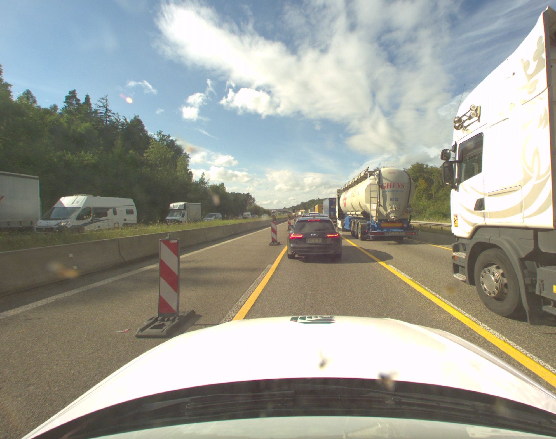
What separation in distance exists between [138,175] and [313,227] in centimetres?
4900

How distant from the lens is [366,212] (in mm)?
14139

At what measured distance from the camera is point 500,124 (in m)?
3.49

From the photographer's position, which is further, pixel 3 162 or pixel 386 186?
pixel 3 162

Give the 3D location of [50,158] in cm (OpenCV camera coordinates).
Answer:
(-2337, -629, 3116)

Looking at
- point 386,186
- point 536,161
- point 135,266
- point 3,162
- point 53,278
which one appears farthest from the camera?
point 3,162

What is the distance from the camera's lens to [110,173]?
4213 centimetres

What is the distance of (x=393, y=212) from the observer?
40.3ft

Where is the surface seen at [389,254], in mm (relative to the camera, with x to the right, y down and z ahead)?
(4146, 1284, 9632)

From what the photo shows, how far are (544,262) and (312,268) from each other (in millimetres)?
5205

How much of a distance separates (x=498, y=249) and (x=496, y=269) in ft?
1.10

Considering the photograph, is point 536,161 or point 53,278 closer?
point 536,161

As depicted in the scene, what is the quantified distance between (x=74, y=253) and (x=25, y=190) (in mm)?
15261

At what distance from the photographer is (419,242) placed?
12996 mm

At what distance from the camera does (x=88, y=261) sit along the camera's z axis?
821cm

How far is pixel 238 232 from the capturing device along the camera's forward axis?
23.2 meters

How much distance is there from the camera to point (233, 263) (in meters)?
8.74

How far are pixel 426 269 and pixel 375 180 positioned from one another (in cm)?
655

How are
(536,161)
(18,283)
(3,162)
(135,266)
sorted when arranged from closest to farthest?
(536,161), (18,283), (135,266), (3,162)

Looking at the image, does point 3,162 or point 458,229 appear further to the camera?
point 3,162

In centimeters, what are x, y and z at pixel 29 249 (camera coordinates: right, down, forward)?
(-544, 65, 674)

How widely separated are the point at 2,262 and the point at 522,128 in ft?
30.6

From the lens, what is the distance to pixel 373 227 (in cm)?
1292
